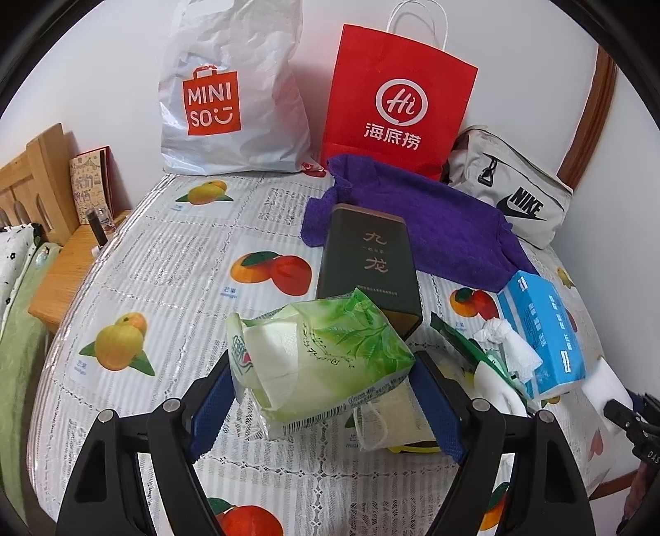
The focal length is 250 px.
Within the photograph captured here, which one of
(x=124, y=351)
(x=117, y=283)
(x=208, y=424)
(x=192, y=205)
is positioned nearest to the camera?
(x=208, y=424)

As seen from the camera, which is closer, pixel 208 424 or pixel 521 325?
pixel 208 424

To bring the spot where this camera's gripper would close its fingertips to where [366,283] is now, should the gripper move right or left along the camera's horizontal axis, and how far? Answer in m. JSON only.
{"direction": "right", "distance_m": 0.029}

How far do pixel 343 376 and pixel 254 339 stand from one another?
39mm

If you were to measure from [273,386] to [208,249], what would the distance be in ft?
0.723

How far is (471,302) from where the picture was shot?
280 millimetres

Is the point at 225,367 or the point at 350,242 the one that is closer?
the point at 225,367

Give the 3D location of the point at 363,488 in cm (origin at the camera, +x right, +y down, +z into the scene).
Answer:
(2.8, 14.8, 14.1)

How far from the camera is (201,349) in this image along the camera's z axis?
0.190 meters

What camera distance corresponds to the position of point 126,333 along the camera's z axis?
0.584 ft

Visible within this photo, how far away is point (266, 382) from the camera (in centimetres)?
8.8

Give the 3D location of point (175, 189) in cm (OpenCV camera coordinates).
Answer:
(-23.2, -14.9, 32.0)

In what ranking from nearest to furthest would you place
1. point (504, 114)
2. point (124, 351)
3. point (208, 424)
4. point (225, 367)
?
point (208, 424), point (225, 367), point (124, 351), point (504, 114)

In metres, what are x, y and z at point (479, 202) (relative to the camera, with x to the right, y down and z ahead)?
(0.296, -0.163, 0.406)

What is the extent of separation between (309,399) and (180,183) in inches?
15.37

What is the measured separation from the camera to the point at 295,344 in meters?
0.103

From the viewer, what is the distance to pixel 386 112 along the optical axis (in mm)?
331

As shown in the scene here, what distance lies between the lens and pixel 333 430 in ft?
0.551

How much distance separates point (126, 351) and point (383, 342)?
0.700 ft

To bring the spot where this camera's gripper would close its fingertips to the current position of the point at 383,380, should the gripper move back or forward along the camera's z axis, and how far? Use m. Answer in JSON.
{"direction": "back", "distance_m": 0.031}

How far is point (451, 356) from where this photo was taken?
22.7cm

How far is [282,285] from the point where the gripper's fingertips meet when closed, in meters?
0.128

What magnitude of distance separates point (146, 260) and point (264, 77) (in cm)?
26.2

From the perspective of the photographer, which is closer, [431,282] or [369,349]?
[369,349]

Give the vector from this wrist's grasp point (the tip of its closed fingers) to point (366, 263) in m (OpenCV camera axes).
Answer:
(0.031, -0.052, 0.064)

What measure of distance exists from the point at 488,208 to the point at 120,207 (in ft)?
3.073

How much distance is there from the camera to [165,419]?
59 mm
